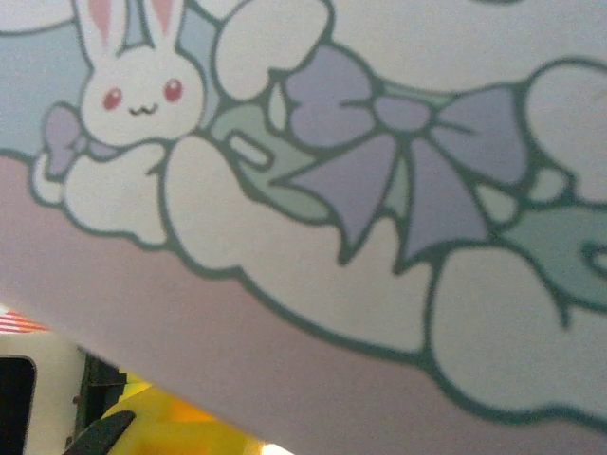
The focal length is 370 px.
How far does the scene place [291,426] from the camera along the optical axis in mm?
52

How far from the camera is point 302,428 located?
0.052 metres

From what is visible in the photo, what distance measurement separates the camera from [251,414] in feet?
0.176

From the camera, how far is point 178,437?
0.056 m

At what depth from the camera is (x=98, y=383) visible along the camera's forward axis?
0.443 feet

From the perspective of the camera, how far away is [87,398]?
5.31 inches

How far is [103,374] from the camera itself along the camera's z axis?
0.135 m
